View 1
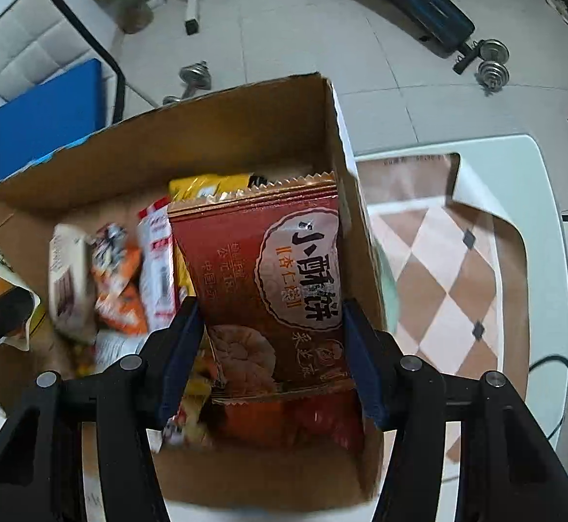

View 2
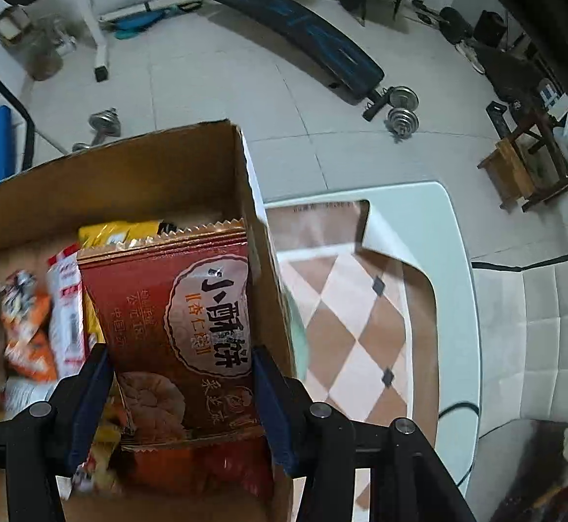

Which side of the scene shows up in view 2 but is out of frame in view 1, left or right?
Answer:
Right.
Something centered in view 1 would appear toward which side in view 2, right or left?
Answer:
Left.
